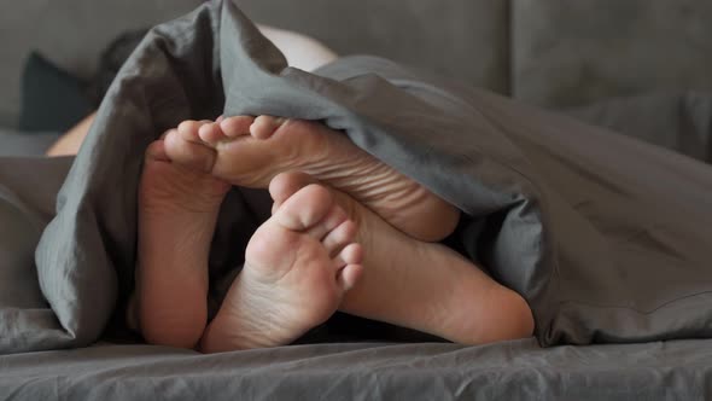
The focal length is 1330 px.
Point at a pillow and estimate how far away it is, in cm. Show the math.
Pixel: (51, 97)
Opposite edges: (28, 57), (68, 128)
Size in pixels = √((68 - 28)² + (128 - 57)²) = 81 px
Real size ≈ 16.0 cm
Depth = focal length × real size / size in pixels = 1330 × 16.0 / 81 = 262.7 cm
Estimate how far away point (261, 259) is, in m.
1.422
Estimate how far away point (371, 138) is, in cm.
144.3
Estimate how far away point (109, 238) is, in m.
1.501
